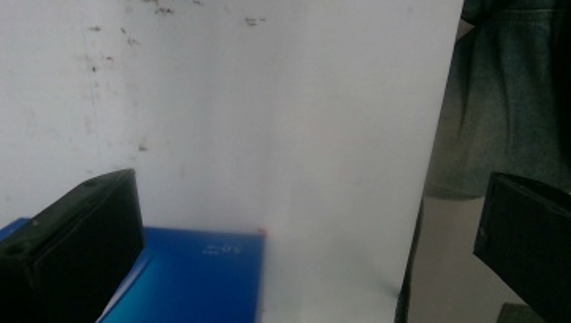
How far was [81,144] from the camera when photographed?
304mm

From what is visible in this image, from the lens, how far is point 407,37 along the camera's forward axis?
0.28m

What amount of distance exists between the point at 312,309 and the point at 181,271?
160mm

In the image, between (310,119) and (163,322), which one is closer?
(163,322)

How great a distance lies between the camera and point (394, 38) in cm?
28.0

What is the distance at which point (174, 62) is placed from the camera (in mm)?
283

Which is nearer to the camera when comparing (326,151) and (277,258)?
(326,151)

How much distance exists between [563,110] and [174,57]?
0.40 meters

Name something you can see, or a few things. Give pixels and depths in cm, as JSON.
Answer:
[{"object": "blue box", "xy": [193, 296], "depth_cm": 24.6}]

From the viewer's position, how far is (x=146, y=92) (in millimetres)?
290

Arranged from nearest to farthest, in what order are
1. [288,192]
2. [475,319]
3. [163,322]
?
1. [163,322]
2. [288,192]
3. [475,319]

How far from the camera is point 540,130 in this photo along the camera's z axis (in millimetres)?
395

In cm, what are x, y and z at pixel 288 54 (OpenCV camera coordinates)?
(0.2, -8.7, 28.2)

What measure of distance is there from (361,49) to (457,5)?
0.261ft

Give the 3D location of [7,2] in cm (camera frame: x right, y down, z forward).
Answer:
(-22.2, -12.7, 26.7)

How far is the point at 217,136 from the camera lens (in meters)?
0.30

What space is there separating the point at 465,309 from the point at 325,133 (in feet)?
3.85

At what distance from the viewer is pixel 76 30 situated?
27.4cm
